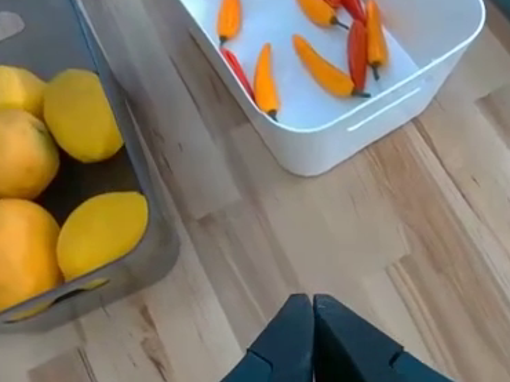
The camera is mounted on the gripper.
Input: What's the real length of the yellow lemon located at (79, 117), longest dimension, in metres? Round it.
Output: 0.06
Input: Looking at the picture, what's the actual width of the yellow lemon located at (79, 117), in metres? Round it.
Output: 0.04
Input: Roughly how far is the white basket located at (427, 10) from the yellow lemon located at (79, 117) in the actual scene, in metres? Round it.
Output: 0.23
